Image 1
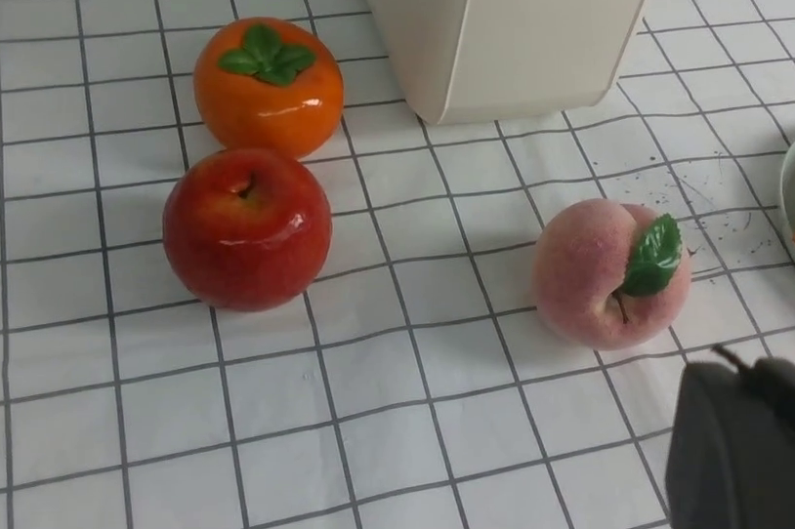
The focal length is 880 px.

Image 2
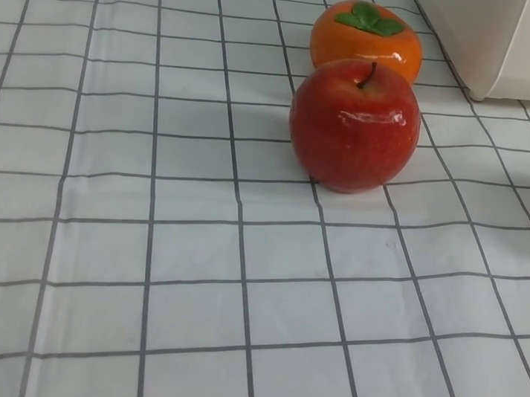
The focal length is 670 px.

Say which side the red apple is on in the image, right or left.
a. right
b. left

a. right

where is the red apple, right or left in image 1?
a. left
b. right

a. left

